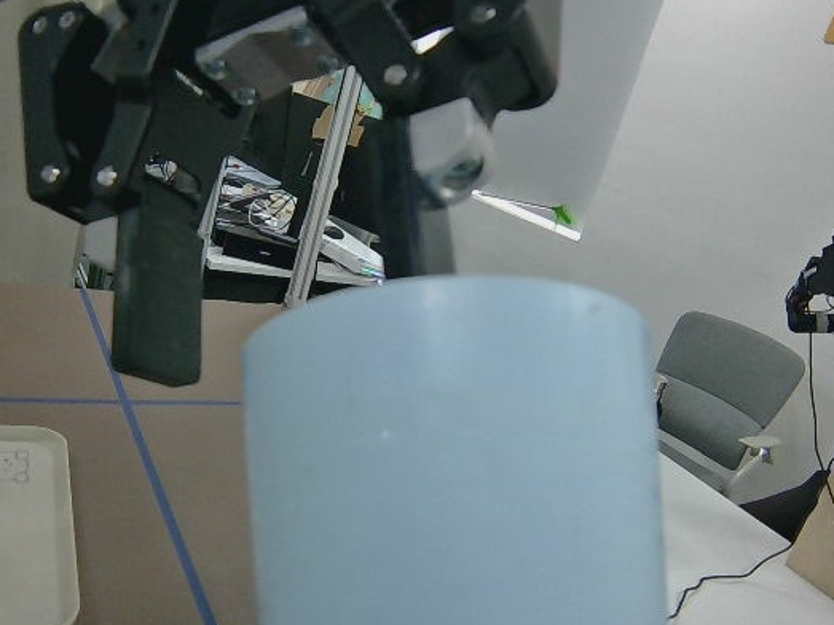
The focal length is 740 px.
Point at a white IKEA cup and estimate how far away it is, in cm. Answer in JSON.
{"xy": [453, 453], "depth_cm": 12.1}
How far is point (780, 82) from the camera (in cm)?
259.4
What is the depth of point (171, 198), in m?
0.228
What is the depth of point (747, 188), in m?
2.678
